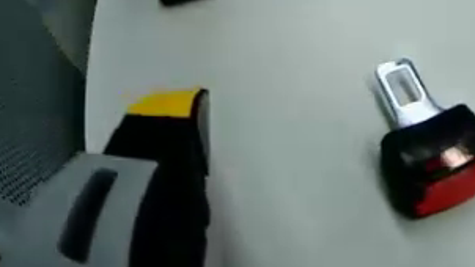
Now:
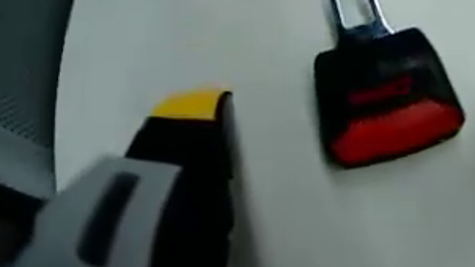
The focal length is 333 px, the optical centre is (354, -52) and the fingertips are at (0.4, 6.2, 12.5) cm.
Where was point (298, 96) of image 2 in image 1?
[361, 167]
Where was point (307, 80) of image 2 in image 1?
[371, 156]
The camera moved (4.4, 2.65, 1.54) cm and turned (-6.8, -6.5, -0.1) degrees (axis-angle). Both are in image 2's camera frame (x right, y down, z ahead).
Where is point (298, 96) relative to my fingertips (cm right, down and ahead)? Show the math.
In image 1: (361, 167)
Lens distortion: significant, but it mostly cancels in the depth
Without the rotation = (361, 167) rotated by (6.8, 6.5, 0.1) degrees = (397, 116)
Disparity in x = 397 − 298 = 99 px
Pixels from centre = 397 − 354 = 43 px
Depth = (focal length × move right − pixels from centre × move ahead) / disparity = (333 × 4.4 − 43 × 1.54) / 99 = (1465.2 − 66.22) / 99 = 1398.98 / 99 = 14.1 cm
Right of the camera ≈ -2.6 cm
Down from the camera ≈ 6.8 cm
Offset = (right, down, depth) − fingertips = (-2.6, 6.8, 14.1) − (0.4, 6.2, 12.5) = (-3.0, 0.6, 1.6) cm
If I closed now, would that point be between the fingertips? no
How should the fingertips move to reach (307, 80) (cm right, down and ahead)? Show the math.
In image 1: (371, 156)
Lens distortion: significant, but it mostly cancels in the depth
Without the rotation = (371, 156) rotated by (6.8, 6.5, 0.1) degrees = (407, 107)
Disparity in x = 407 − 307 = 100 px
Pixels from centre = 407 − 354 = 53 px
Depth = (focal length × move right − pixels from centre × move ahead) / disparity = (333 × 4.4 − 53 × 1.54) / 100 = (1465.2 − 81.62) / 100 = 1383.58 / 100 = 13.8 cm
Right of the camera ≈ -2.1 cm
Down from the camera ≈ 5.9 cm
Offset = (right, down, depth) − fingertips = (-2.1, 5.9, 13.8) − (0.4, 6.2, 12.5) = (-2.5, -0.3, 1.3) cm
If I closed now, would that point be between the fingertips? maybe
